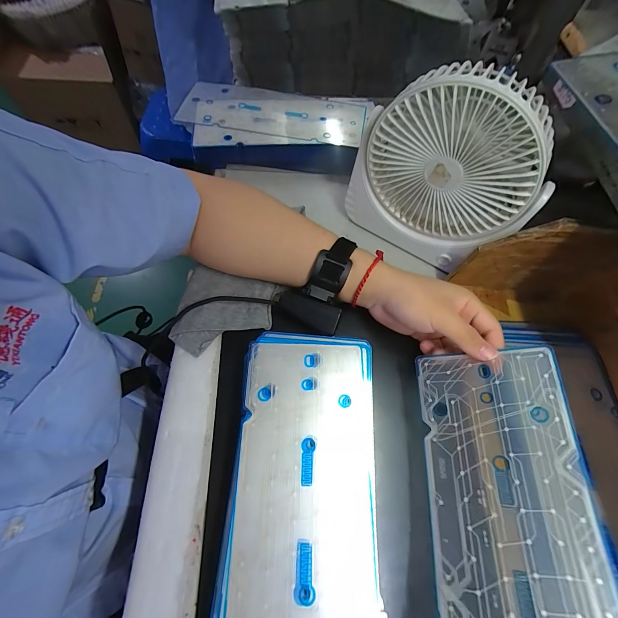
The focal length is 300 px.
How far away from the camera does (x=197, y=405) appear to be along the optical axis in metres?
0.310

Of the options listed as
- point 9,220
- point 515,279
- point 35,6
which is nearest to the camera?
point 9,220

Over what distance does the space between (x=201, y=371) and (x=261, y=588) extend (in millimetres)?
189

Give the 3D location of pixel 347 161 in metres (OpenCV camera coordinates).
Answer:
(0.058, -0.224, 0.463)

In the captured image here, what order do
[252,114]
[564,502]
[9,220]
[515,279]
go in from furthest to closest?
[252,114] → [515,279] → [564,502] → [9,220]

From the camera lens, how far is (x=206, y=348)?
33.2 cm

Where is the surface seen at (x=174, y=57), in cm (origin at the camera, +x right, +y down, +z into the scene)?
(-36.6, -68.2, 82.7)

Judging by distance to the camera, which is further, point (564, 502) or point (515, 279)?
point (515, 279)

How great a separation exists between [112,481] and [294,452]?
23.8 centimetres

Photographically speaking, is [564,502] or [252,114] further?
[252,114]

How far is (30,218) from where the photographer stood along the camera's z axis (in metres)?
0.194

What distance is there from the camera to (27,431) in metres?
0.220

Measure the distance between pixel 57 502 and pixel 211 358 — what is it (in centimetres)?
16.1

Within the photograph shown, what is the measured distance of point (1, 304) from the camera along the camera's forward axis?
19.4cm

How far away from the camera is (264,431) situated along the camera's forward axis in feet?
0.864

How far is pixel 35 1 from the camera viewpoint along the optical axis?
123.8 cm

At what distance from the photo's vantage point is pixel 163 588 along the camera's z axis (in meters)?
0.246

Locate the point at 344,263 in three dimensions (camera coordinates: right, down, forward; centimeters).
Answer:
(3.6, -4.6, 31.1)

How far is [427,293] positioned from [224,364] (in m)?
0.222

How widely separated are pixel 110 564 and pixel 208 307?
1.116 feet

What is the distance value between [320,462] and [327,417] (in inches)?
1.42

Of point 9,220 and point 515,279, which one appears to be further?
point 515,279

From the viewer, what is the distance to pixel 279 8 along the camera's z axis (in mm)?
464
